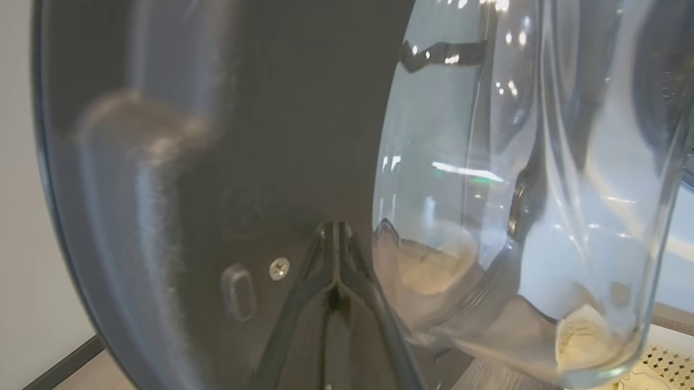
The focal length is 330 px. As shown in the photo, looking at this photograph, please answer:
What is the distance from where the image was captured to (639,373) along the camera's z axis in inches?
16.73

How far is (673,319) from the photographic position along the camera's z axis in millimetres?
443

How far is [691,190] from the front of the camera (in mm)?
366

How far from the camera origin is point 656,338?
17.18 inches

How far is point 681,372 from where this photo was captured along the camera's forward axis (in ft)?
1.412

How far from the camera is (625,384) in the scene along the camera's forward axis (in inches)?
16.69
